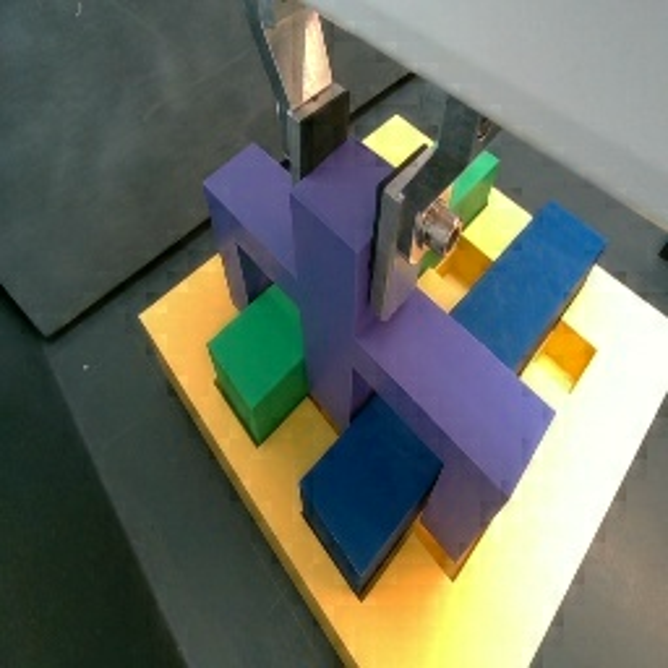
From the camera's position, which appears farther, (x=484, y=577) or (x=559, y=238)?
(x=559, y=238)

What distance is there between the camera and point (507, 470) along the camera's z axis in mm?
125

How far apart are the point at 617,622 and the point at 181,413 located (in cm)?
26.9

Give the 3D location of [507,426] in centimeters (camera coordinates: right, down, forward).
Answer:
(5.8, 2.2, 13.1)

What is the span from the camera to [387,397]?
5.91 inches

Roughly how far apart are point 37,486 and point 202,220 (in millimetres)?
197

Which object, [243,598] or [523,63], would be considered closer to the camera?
[523,63]

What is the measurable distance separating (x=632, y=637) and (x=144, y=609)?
0.26 m

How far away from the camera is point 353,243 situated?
0.395ft

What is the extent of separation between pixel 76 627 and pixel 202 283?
0.15m

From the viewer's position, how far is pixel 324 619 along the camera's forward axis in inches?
7.11

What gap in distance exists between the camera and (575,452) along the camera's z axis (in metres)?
0.20

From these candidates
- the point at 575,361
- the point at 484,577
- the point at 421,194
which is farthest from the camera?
the point at 575,361

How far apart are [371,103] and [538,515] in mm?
357

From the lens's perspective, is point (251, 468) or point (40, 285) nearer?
point (251, 468)

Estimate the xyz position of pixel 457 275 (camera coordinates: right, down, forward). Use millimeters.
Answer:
(92, -32, 287)

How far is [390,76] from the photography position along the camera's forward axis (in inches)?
17.09

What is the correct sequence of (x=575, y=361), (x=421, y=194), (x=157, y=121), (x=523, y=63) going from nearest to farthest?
(x=523, y=63), (x=421, y=194), (x=575, y=361), (x=157, y=121)

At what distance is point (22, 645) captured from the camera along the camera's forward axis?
141mm

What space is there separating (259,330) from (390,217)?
105 millimetres

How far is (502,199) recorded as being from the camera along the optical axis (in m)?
0.29

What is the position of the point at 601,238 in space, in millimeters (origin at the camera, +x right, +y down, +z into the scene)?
(156, -42, 229)

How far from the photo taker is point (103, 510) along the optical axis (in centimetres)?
23.5
